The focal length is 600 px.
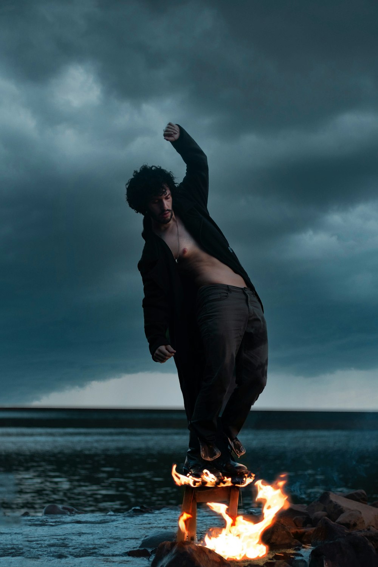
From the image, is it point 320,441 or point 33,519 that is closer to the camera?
point 33,519

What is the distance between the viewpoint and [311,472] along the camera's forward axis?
83.0ft

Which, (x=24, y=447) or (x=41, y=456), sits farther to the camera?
(x=24, y=447)

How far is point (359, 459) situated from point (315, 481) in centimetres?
1401

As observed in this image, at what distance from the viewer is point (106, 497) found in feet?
57.2

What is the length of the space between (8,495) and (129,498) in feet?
12.7

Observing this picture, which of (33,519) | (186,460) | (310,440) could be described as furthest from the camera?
(310,440)

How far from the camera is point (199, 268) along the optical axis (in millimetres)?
5727

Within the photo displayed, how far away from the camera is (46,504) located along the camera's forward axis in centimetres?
1622

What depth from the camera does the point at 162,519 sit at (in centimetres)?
962

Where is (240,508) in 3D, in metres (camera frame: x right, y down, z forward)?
(1.14, 5.00, 13.26)

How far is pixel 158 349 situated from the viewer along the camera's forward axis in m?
5.34

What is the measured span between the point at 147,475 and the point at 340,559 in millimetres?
19107

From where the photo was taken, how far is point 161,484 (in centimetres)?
2039

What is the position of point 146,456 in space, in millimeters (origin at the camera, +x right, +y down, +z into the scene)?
(-2502, 10109, 34875)

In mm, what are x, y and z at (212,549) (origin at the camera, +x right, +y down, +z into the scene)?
(224, 2519, 5664)

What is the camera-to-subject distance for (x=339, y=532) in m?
6.34

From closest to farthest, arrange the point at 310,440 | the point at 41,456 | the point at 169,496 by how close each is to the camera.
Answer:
the point at 169,496
the point at 41,456
the point at 310,440

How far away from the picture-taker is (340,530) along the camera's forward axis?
6379 mm

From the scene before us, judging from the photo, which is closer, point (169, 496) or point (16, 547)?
point (16, 547)

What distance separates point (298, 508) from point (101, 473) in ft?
53.9

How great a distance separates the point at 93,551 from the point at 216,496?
5.25ft

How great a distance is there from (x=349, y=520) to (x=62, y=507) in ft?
23.1
